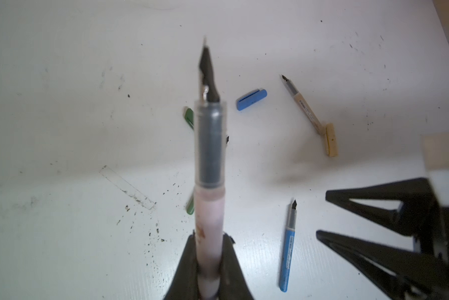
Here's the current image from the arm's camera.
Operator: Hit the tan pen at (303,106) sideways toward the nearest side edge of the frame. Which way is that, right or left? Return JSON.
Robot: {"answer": "right"}
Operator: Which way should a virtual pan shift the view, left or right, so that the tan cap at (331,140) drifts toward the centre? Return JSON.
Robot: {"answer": "right"}
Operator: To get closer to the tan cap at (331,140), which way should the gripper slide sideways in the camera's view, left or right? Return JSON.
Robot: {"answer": "right"}
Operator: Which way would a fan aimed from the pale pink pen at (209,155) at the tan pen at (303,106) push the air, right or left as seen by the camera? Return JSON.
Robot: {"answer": "right"}
